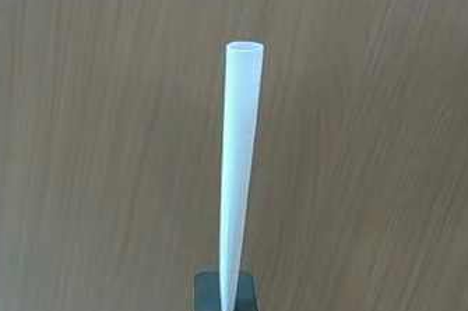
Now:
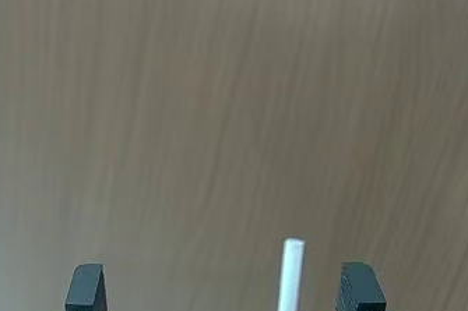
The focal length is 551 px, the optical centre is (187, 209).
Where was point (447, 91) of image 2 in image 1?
[347, 168]
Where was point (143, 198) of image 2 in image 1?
[58, 263]
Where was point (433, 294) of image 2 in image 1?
out of view
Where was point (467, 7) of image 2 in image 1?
[362, 91]
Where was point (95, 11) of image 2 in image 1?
[5, 83]
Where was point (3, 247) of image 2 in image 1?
out of view
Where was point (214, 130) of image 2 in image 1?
[125, 199]
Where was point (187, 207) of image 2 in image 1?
[102, 272]
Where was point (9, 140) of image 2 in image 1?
out of view
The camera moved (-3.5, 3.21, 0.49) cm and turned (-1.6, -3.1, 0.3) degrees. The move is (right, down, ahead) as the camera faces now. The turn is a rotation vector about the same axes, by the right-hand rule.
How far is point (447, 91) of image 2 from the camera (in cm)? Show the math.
Same point in image 1: (347, 168)
Lens distortion: small
Without the rotation = (347, 168) rotated by (1.6, 3.1, -0.3) degrees = (380, 151)
Disparity in x = 380 - 447 = -67 px
Pixels from centre = 380 - 187 = 193 px
Depth = (focal length × move right - pixels from centre × move ahead) / disparity = (551 × (-3.5) - 193 × 0.49) / (-67) = (-1928.5 - 94.57) / (-67) = -2023.07 / (-67) = 30.2 cm
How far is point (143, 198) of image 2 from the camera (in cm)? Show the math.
Same point in image 1: (58, 263)
Lens distortion: small
Without the rotation = (58, 263) rotated by (1.6, 3.1, -0.3) degrees = (90, 248)
Disparity in x = 90 - 143 = -53 px
Pixels from centre = 90 - 187 = -97 px
Depth = (focal length × move right - pixels from centre × move ahead) / disparity = (551 × (-3.5) - (-97) × 0.49) / (-53) = (-1928.5 - (-47.53)) / (-53) = -1880.97 / (-53) = 35.5 cm
